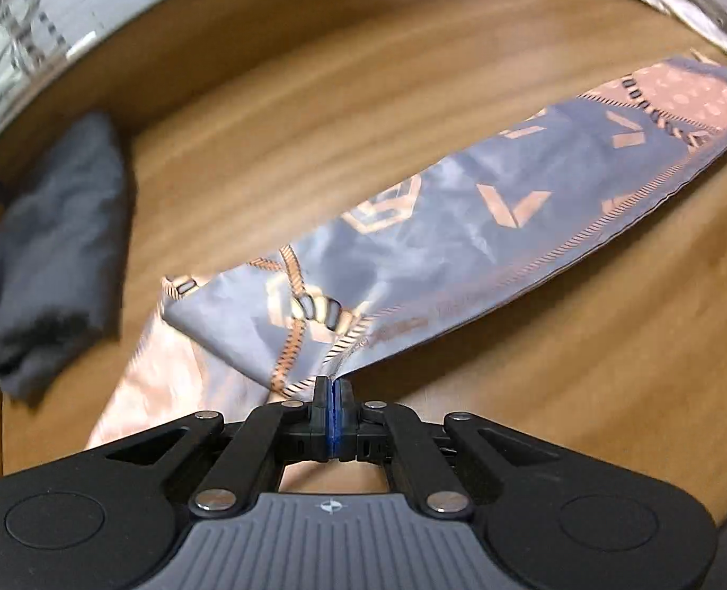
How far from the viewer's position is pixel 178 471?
0.220 feet

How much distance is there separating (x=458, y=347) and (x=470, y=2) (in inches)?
15.04

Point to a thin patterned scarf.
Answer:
[475,232]

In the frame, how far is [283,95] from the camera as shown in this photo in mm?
319

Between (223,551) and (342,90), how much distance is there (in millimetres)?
327

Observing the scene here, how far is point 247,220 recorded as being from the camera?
0.254 m

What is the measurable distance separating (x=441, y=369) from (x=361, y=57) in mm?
291

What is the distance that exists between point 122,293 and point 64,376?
0.267 ft

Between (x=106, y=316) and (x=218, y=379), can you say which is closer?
(x=218, y=379)

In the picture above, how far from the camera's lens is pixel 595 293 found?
175 mm

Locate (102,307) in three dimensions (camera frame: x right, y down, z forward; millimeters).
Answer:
(-185, 10, 241)

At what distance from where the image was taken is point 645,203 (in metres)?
0.178

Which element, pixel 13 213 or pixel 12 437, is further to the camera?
pixel 13 213

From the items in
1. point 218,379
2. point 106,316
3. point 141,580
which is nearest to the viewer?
point 141,580

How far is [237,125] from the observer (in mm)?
315

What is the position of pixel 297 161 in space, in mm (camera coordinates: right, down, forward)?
(-46, -95, 270)

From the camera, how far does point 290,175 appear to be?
0.265 metres

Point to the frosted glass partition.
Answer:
(25, 31)

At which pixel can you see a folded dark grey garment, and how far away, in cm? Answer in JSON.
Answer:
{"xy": [52, 253], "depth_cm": 23.5}

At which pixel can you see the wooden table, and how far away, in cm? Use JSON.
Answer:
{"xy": [289, 109], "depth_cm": 30.5}

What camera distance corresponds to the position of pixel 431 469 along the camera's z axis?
0.072 m
